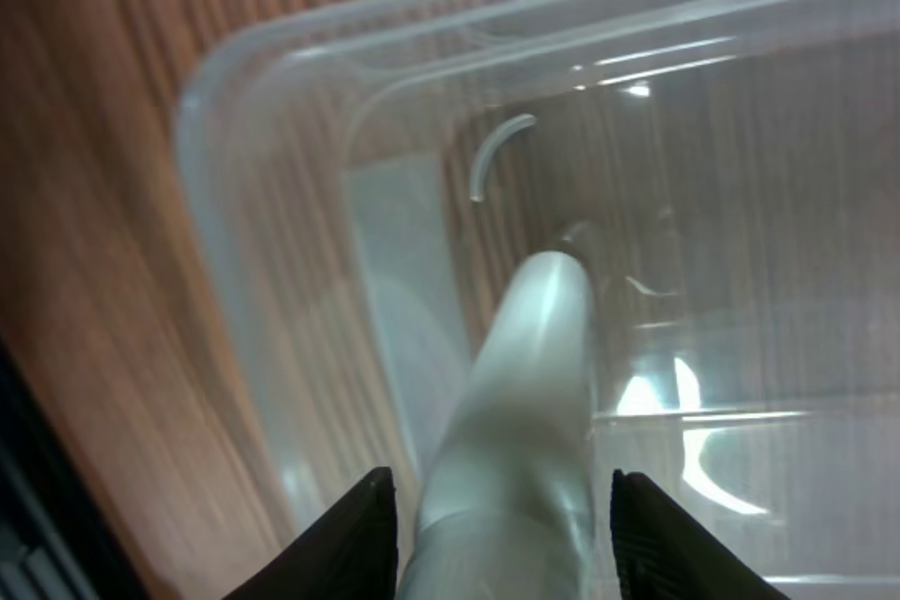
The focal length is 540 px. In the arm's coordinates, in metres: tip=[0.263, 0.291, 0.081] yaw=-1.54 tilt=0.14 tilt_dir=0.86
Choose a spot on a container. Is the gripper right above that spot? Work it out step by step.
Container: at (784, 155)
Going straight down, the gripper lands at: (548, 310)
Error right in the picture ~ 0.068 m
Error up in the picture ~ 0.052 m
Picture right, in the arm's axes = (cos(yaw), sin(yaw)) = (cos(-1.54), sin(-1.54)) = (0.031, -1.000)
Picture up, in the arm's axes = (-sin(yaw), cos(yaw)) = (1.000, 0.031)
Move = error right * picture right + error up * picture up = 0.068 * (0.031, -1.000) + 0.052 * (1.000, 0.031) = (0.054, -0.066) m
New position = tip + move = (0.263, 0.291) + (0.054, -0.066) = (0.317, 0.225) m
Distance to move = sqrt(0.054**2 + (-0.066)**2) = 0.085 m
Lined up (within 0.02 m)? 0.085 >= 0.02, so no
